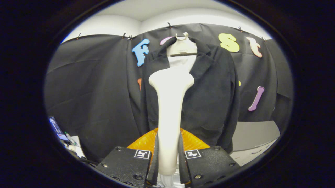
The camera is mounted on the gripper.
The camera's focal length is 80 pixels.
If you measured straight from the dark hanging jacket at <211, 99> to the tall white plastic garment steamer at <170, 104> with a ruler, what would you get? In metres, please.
Close to 0.194 metres.

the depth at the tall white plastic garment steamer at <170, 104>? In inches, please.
Close to 5.2 inches.

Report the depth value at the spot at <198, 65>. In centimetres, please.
The camera is 25.2 centimetres from the spot at <198, 65>.

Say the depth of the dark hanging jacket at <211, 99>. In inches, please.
10.3 inches, roughly.

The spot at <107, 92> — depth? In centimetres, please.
Estimated at 67.7 centimetres.

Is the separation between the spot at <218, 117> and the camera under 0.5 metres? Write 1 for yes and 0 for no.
1

